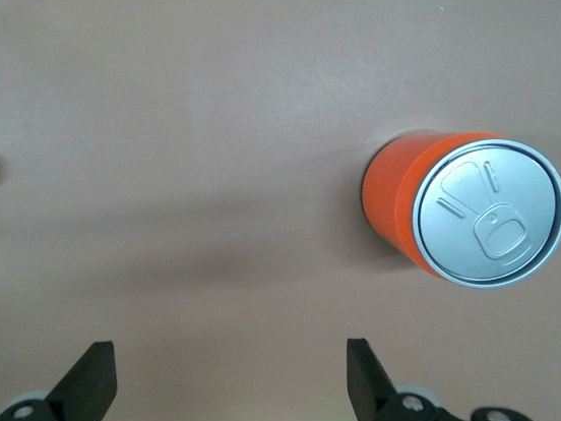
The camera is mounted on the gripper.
In the eye-in-hand camera, the up/down gap between the gripper's aim and the orange can located at (463, 211) is 1.9 cm up.
To center on the orange can located at (463, 211), the arm must translate right.
Moving straight along its axis, the tool tip reaches the level of the orange can located at (463, 211) after 26.2 cm.
